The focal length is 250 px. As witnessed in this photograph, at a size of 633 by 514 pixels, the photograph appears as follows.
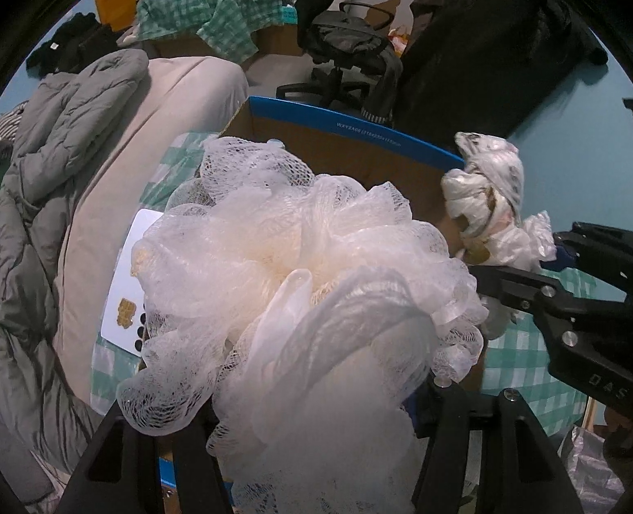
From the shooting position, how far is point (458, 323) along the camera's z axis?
7.7 centimetres

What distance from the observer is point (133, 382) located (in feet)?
0.185

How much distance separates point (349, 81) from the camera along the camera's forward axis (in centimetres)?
122.1

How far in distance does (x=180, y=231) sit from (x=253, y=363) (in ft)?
0.176

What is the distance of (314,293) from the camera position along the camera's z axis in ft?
0.241

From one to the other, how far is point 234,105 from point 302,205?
37.96 inches

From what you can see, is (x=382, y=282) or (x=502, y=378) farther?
(x=502, y=378)

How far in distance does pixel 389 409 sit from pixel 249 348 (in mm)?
44

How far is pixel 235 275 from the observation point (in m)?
0.078

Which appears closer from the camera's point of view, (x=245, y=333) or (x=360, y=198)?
(x=245, y=333)

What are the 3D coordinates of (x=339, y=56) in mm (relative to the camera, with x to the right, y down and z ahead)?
(89, -806, 766)

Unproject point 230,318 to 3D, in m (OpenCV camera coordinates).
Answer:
(-0.028, 0.019, 0.075)

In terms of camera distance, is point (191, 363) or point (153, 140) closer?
point (191, 363)

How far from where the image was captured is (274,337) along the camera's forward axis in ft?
0.221

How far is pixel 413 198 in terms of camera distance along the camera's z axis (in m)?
0.263

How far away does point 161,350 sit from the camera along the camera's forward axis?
0.067m

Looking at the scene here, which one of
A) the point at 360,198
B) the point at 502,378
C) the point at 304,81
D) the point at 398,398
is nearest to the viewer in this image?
the point at 398,398

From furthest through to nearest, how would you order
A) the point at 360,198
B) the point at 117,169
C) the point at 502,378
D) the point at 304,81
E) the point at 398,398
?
the point at 304,81, the point at 117,169, the point at 502,378, the point at 360,198, the point at 398,398

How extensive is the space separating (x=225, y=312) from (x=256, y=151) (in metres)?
0.065

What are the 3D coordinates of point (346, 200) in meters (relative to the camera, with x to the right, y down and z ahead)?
(0.011, -0.021, 0.092)

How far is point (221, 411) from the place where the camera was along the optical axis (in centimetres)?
6.1

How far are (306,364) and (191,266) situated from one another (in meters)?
0.050

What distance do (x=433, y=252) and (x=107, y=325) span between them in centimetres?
30.3
